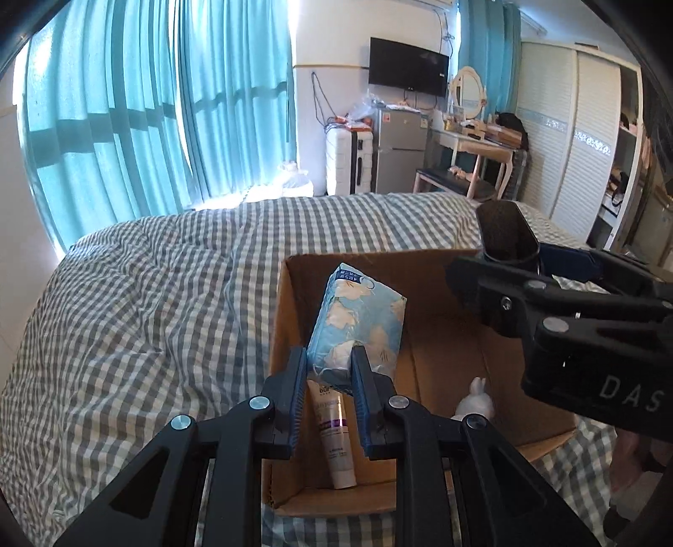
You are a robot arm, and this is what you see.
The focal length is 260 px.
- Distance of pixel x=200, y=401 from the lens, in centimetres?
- 21.7cm.
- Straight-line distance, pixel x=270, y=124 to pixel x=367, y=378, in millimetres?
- 2222mm.
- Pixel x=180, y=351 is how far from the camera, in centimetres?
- 24.4cm.
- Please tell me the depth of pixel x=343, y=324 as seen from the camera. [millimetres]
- 127mm.
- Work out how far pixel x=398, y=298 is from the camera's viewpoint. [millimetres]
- 156mm.
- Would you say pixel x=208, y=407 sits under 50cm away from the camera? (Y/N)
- Y.
